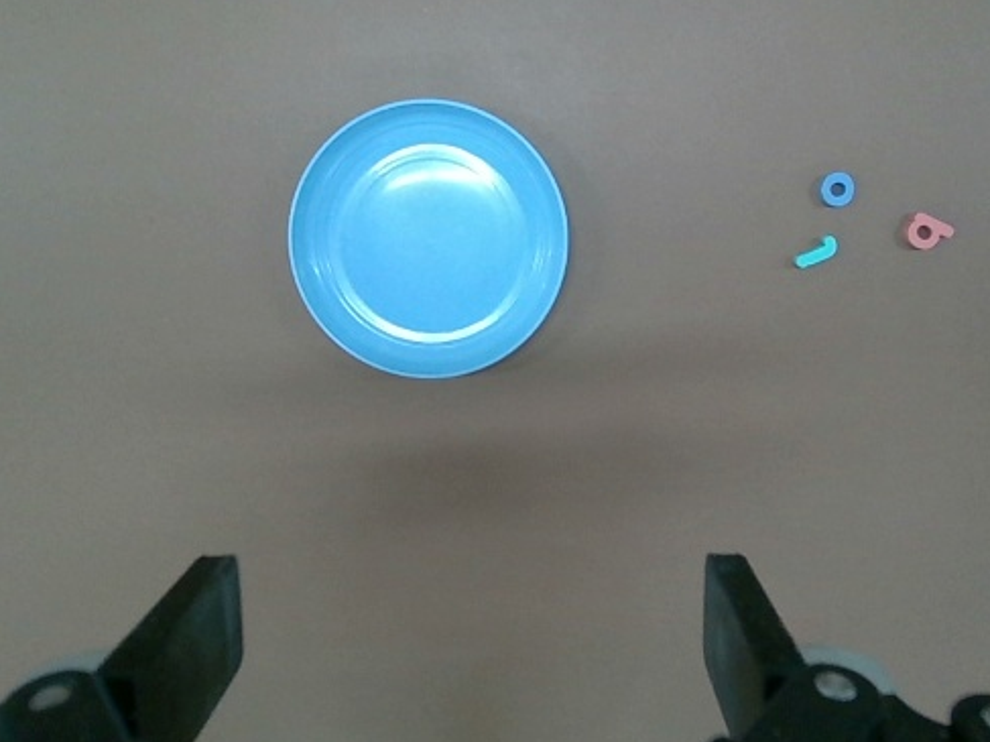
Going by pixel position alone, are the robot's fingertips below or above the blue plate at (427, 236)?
below
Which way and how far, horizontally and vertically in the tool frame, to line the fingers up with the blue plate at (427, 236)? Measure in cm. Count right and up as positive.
-6.1, 5.2
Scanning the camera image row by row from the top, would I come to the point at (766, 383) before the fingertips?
yes
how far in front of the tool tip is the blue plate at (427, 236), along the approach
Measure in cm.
41.9
